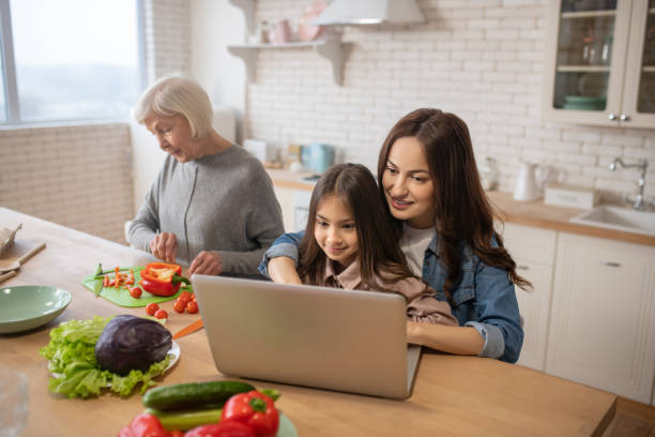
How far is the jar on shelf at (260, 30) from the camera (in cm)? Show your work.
Opposite edges: (261, 21), (260, 43)
True span parallel to the image plane ≈ 18.3 cm
Span in the image = sqrt((261 - 260)^2 + (43 - 21)^2) = 22 px
Focal length ≈ 570 px
Distance from the camera = focal length * true span / span in the image = 570 * 18.3 / 22 = 474.1 cm
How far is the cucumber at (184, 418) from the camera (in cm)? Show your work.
Opposite edges: (146, 412), (222, 411)
True span parallel to the image plane ≈ 12.4 cm
Span in the image = sqrt((222 - 146)^2 + (412 - 411)^2) = 76 px
Distance from the camera = focal length * true span / span in the image = 570 * 12.4 / 76 = 93.0 cm
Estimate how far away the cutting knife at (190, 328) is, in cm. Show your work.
Opposite edges: (173, 338), (203, 322)
True span parallel to the image plane ≈ 9.0 cm
Span in the image = sqrt((203 - 173)^2 + (338 - 322)^2) = 34 px
Distance from the camera = focal length * true span / span in the image = 570 * 9.0 / 34 = 150.9 cm
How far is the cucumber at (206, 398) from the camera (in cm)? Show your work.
Opposite edges: (143, 399), (255, 389)
True span parallel to the image plane ≈ 18.8 cm
Span in the image = sqrt((255 - 143)^2 + (399 - 389)^2) = 112 px
Distance from the camera = focal length * true span / span in the image = 570 * 18.8 / 112 = 95.7 cm
